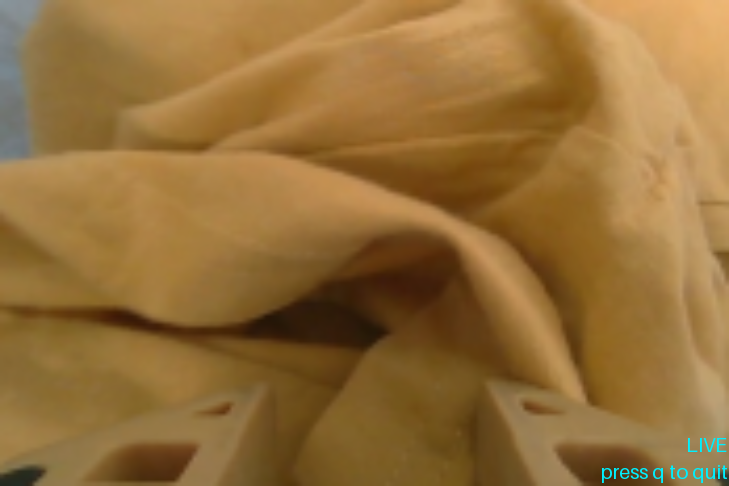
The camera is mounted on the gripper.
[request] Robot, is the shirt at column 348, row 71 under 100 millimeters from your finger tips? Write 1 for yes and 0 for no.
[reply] 1
